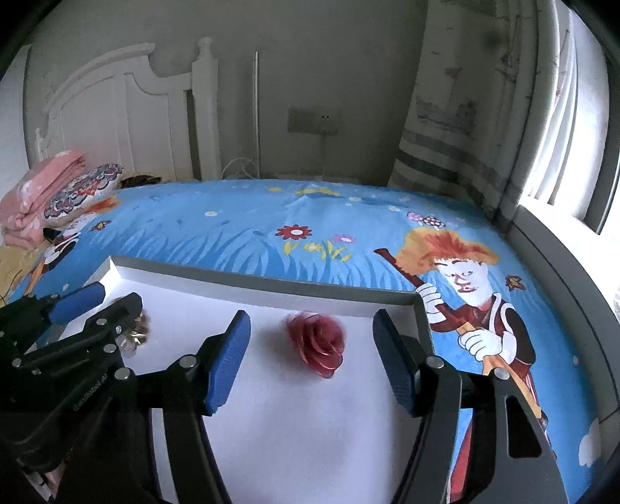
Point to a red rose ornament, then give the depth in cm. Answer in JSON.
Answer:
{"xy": [317, 342], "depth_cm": 14.3}

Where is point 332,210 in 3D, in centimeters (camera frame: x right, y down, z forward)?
(2.9, -6.3, 33.0)

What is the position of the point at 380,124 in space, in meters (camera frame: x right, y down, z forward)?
(0.243, -0.467, 0.730)

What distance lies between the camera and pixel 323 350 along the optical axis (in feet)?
0.464

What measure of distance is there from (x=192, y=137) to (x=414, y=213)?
0.831m

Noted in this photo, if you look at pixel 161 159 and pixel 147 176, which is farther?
pixel 161 159

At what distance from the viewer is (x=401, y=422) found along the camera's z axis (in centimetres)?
11.6

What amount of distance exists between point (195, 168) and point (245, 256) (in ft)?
2.581

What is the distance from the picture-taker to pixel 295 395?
133mm

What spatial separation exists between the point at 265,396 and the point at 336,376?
48mm

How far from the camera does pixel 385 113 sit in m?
0.703

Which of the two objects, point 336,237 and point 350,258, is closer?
point 350,258

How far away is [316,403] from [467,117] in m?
0.624

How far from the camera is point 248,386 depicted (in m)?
0.136

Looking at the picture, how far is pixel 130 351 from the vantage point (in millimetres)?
137

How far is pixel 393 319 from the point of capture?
173mm

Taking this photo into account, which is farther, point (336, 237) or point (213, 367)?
point (336, 237)

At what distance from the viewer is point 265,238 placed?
27.1 cm
